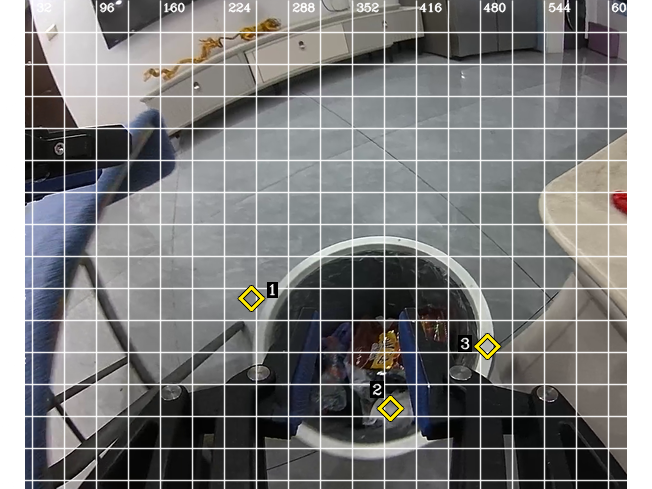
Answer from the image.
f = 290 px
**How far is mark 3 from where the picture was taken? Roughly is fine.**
23 centimeters.

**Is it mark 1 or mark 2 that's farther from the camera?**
Mark 1.

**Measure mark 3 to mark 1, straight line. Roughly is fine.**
56 centimeters.

